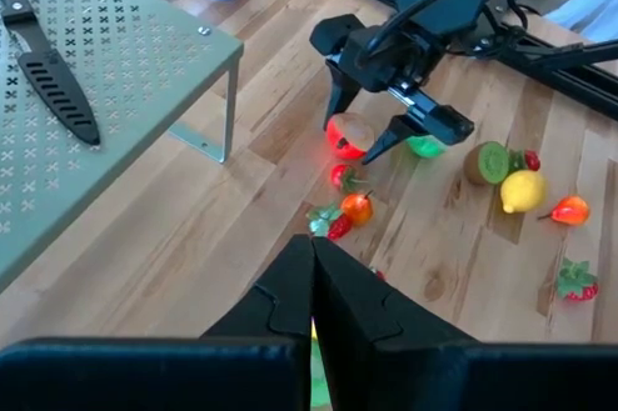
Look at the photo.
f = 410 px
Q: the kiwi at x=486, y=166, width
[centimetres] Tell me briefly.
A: Side to side, the width of the kiwi at x=486, y=166 is about 4.7cm.
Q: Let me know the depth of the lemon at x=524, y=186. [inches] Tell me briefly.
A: The distance from the camera to the lemon at x=524, y=186 is 16.9in.
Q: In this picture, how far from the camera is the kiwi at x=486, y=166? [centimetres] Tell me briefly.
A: The depth of the kiwi at x=486, y=166 is 44.4cm.
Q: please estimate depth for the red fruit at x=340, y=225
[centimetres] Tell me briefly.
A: The distance from the camera to the red fruit at x=340, y=225 is 38.3cm.
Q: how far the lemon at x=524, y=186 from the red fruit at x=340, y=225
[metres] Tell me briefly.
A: The Euclidean distance from the lemon at x=524, y=186 to the red fruit at x=340, y=225 measures 0.214m.
